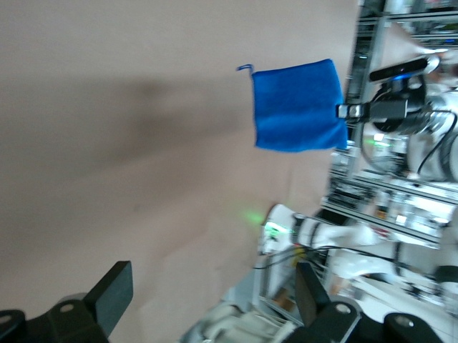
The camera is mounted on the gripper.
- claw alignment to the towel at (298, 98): Right: 120 millimeters, then up: 162 millimeters
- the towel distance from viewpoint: 458 millimeters
